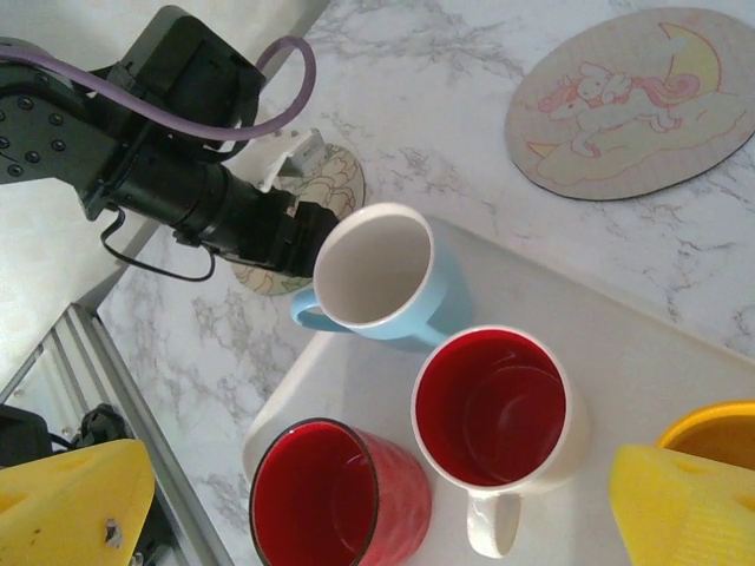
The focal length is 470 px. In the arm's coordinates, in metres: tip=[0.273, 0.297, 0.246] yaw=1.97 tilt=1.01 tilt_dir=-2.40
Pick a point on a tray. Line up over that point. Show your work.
Tray: at (641, 372)
Going straight down, the gripper lands at: (564, 512)
Error right in the image ~ 0.058 m
Error up in the image ~ 0.075 m
Image right, in the arm's axes = (cos(yaw), sin(yaw)) = (cos(1.97), sin(1.97)) = (-0.389, 0.921)
Image up, in the arm's axes = (-sin(yaw), cos(yaw)) = (-0.921, -0.389)
Move = error right * image right + error up * image up = 0.058 * (-0.389, 0.921) + 0.075 * (-0.921, -0.389) = (-0.092, 0.024) m
Target = tip + move = (0.273, 0.297) + (-0.092, 0.024) = (0.181, 0.321) m
Length of the move = sqrt((-0.092)**2 + 0.024**2) = 0.095 m
Lined up before the move (within 0.02 m)? 0.095 >= 0.02, so no
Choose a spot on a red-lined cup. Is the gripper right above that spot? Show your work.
Red-lined cup: at (342, 498)
Going straight down, the gripper lands at: (564, 512)
Error right in the image ~ -0.148 m
Error up in the image ~ 0.010 m
Image right, in the arm's axes = (cos(yaw), sin(yaw)) = (cos(1.97), sin(1.97)) = (-0.389, 0.921)
Image up, in the arm's axes = (-sin(yaw), cos(yaw)) = (-0.921, -0.389)
Move = error right * image right + error up * image up = -0.148 * (-0.389, 0.921) + 0.010 * (-0.921, -0.389) = (0.048, -0.140) m
Target = tip + move = (0.273, 0.297) + (0.048, -0.140) = (0.321, 0.157) m
Length of the move = sqrt(0.048**2 + (-0.140)**2) = 0.148 m
Lined up (within 0.02 m)? 0.148 >= 0.02, so no
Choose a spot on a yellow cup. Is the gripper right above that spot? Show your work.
Yellow cup: at (716, 433)
Going straight down, the gripper lands at: (564, 512)
Error right in the image ~ 0.080 m
Error up in the image ~ 0.029 m
Image right, in the arm's axes = (cos(yaw), sin(yaw)) = (cos(1.97), sin(1.97)) = (-0.389, 0.921)
Image up, in the arm's axes = (-sin(yaw), cos(yaw)) = (-0.921, -0.389)
Move = error right * image right + error up * image up = 0.080 * (-0.389, 0.921) + 0.029 * (-0.921, -0.389) = (-0.058, 0.062) m
Target = tip + move = (0.273, 0.297) + (-0.058, 0.062) = (0.215, 0.359) m
Length of the move = sqrt((-0.058)**2 + 0.062**2) = 0.085 m
Lined up (within 0.02 m)? 0.085 >= 0.02, so no
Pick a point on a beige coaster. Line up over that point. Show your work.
Beige coaster: at (641, 103)
Going straight down, the gripper lands at: (564, 512)
Error right in the image ~ 0.105 m
Error up in the image ~ 0.276 m
Image right, in the arm's axes = (cos(yaw), sin(yaw)) = (cos(1.97), sin(1.97)) = (-0.389, 0.921)
Image up, in the arm's axes = (-sin(yaw), cos(yaw)) = (-0.921, -0.389)
Move = error right * image right + error up * image up = 0.105 * (-0.389, 0.921) + 0.276 * (-0.921, -0.389) = (-0.295, -0.011) m
Target = tip + move = (0.273, 0.297) + (-0.295, -0.011) = (-0.022, 0.286) m
Length of the move = sqrt((-0.295)**2 + (-0.011)**2) = 0.295 m
Lined up before the move (within 0.02 m)? 0.295 >= 0.02, so no
